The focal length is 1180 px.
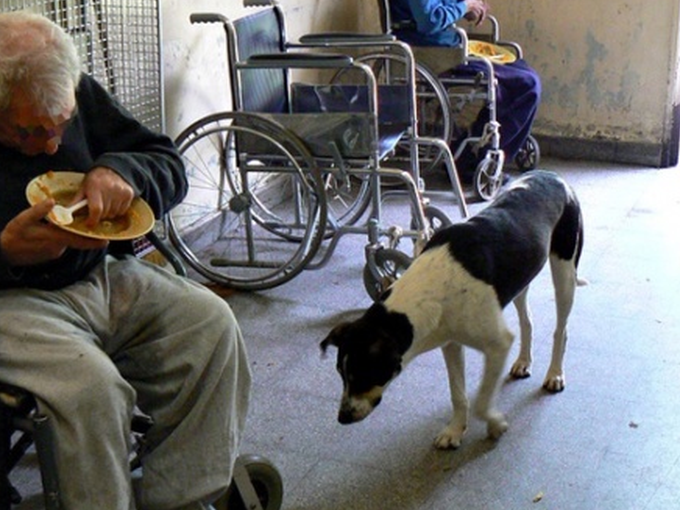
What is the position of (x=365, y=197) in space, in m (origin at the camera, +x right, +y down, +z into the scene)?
(0.09, -0.20, 4.00)

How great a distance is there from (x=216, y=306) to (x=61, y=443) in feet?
1.37

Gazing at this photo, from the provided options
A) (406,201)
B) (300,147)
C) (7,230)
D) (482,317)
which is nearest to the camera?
(7,230)

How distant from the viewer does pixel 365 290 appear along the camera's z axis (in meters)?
3.68

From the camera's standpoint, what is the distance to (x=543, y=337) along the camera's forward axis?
3389 millimetres

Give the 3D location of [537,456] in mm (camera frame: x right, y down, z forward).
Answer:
(456, 465, 2743)

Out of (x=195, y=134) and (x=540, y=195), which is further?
(x=195, y=134)

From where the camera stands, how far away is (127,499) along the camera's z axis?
1986 mm

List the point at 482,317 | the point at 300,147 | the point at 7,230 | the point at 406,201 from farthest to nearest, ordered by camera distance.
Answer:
the point at 406,201
the point at 300,147
the point at 482,317
the point at 7,230

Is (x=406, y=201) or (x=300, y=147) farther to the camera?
(x=406, y=201)

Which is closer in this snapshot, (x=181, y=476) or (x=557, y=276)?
(x=181, y=476)

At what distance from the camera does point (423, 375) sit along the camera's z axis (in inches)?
125

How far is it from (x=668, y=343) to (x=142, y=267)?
1.70m

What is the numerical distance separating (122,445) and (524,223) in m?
1.18

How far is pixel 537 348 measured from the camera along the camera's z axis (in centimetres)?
331

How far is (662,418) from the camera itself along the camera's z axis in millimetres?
2924

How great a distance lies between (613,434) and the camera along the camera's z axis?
2849mm

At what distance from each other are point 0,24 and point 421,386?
1.54 m

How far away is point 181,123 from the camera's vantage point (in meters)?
3.88

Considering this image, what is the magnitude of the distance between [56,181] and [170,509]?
0.63 meters

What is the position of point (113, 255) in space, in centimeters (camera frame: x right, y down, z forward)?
(-45, 0, 232)

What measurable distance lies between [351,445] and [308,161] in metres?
0.95

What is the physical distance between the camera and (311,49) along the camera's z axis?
4403mm
